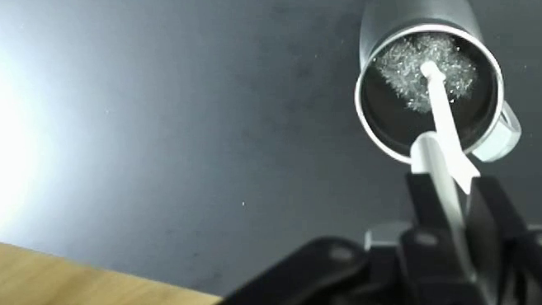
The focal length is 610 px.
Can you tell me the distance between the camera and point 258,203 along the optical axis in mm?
664

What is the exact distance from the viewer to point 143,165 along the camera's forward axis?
672mm

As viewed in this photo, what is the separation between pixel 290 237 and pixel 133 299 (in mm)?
1105

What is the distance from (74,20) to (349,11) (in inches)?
10.61

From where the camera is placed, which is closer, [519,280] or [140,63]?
[519,280]

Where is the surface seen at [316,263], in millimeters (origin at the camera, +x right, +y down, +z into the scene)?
(9, 21, 117)

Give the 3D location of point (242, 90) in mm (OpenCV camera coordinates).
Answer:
(-27, -63, 614)

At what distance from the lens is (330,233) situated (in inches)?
26.10

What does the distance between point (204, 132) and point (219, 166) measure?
4.1 cm

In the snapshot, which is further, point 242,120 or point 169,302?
point 169,302

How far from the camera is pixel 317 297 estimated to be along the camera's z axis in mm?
108

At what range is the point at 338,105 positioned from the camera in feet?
1.971

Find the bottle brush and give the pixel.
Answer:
[445,117]

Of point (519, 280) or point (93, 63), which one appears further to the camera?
point (93, 63)

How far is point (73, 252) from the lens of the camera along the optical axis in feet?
2.416

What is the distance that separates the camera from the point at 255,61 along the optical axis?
59.9cm

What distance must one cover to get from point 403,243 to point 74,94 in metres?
0.579

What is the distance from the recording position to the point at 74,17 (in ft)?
2.027
